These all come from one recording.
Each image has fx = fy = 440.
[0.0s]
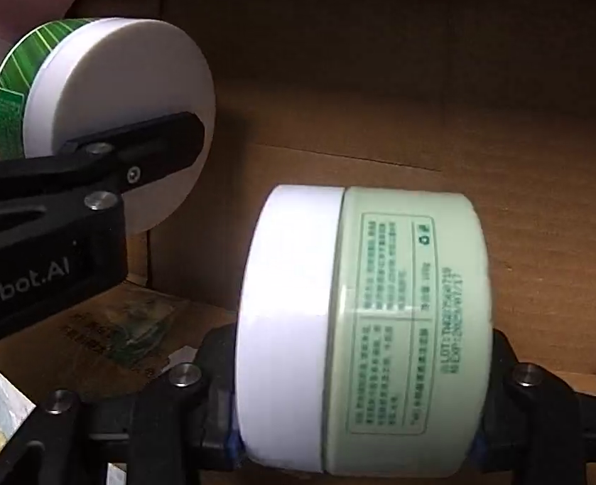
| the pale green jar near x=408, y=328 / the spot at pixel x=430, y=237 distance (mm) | 18 |
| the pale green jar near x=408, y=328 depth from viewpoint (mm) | 69 |
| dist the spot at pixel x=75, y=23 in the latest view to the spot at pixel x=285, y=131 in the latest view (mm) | 87 |
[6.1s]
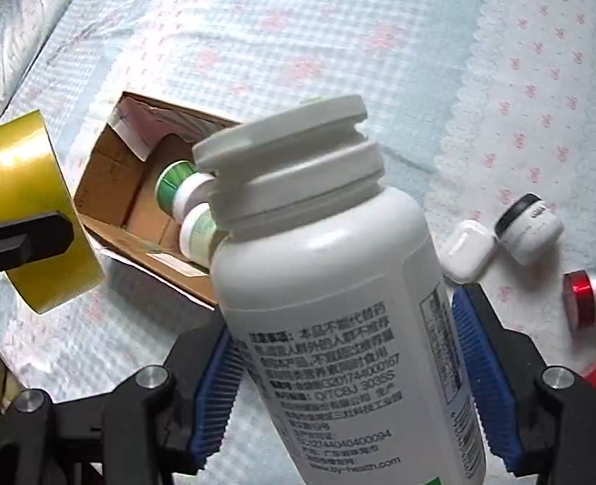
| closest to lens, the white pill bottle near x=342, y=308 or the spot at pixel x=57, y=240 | white pill bottle near x=342, y=308 |
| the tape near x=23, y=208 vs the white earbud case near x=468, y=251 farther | white earbud case |
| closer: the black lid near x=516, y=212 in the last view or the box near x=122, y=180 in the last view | black lid |
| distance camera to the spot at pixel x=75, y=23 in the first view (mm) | 108 |
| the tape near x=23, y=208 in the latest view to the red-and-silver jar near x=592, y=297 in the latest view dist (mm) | 385 |
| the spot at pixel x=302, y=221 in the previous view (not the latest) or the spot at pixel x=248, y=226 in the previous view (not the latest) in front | spot at pixel x=302, y=221 in the previous view (not the latest) |
